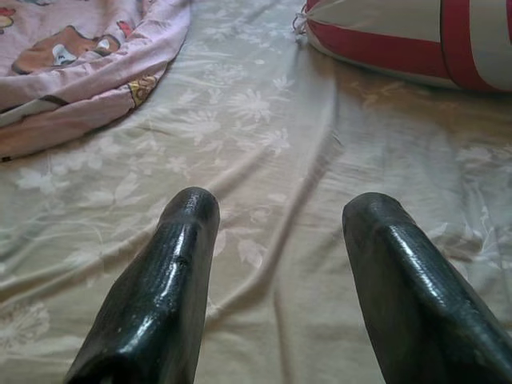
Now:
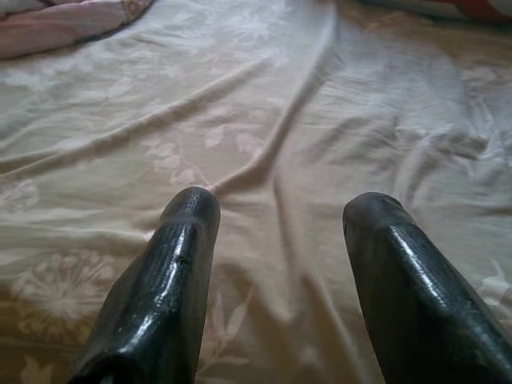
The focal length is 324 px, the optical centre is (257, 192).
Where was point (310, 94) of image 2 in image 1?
[309, 189]
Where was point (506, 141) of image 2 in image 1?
[500, 238]
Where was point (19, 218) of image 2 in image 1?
[29, 349]
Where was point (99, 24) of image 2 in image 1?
[108, 114]
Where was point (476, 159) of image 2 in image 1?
[471, 262]
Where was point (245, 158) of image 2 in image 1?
[246, 270]
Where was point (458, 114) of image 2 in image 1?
[453, 206]
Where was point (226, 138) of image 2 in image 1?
[228, 247]
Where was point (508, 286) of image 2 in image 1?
out of view
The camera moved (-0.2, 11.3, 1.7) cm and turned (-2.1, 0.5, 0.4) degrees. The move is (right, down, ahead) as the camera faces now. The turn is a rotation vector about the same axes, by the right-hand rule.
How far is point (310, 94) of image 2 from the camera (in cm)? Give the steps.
Same point in image 1: (309, 189)
Lens distortion: small
Without the rotation = (309, 189) rotated by (2.1, -0.5, -0.4) degrees = (306, 177)
Disparity in y = 177 - 94 = 83 px
Pixels from centre = 177 - 192 = -15 px
Depth = (focal length * move down - pixels from centre * move ahead) / disparity = (324 * 11.3 - (-15) * 1.7) / 83 = (3661.2 - (-25.5)) / 83 = 3686.7 / 83 = 44.4 cm
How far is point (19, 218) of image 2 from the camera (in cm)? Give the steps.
Same point in image 1: (29, 349)
Lens distortion: small
Without the rotation = (29, 349) rotated by (2.1, -0.5, -0.4) degrees = (30, 337)
Disparity in y = 337 - 218 = 119 px
Pixels from centre = 337 - 192 = 145 px
Depth = (focal length * move down - pixels from centre * move ahead) / disparity = (324 * 11.3 - 145 * 1.7) / 119 = (3661.2 - 246.5) / 119 = 3414.7 / 119 = 28.7 cm
